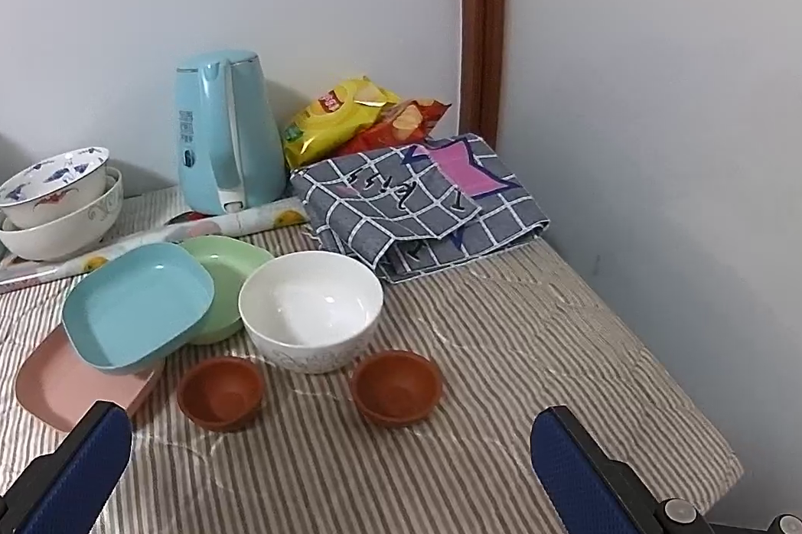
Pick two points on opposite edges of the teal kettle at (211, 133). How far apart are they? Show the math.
Real size ≈ 12.6 cm
Endpoints: (177, 139), (275, 123)
Size in pixels = √((275 - 177)² + (139 - 123)²) = 99 px
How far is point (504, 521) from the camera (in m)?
0.285
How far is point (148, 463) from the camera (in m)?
0.332
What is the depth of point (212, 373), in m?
0.381
